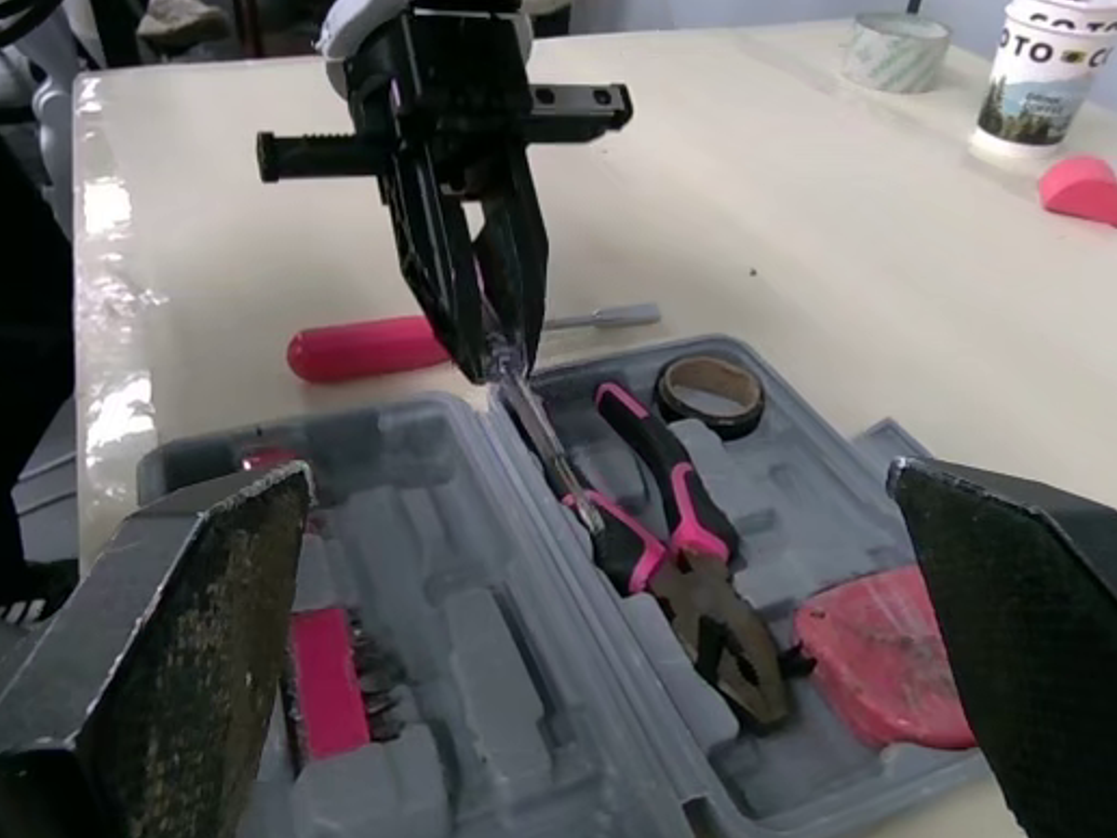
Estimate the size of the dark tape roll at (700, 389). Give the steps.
Physical size ≈ 4.2 cm
Opposite edges: (660, 376), (764, 412)
Size in the image = sqrt((764 - 660)^2 + (412 - 376)^2) = 110 px
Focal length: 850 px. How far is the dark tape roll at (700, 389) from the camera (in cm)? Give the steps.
Depth = focal length * physical size / size in the image = 850 * 4.2 / 110 = 32.5 cm
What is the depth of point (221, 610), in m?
0.07
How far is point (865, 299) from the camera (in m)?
0.43
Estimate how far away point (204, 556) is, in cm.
7.1
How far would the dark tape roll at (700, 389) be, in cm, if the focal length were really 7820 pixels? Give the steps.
Depth = focal length * physical size / size in the image = 7820 * 4.2 / 110 = 298.6 cm
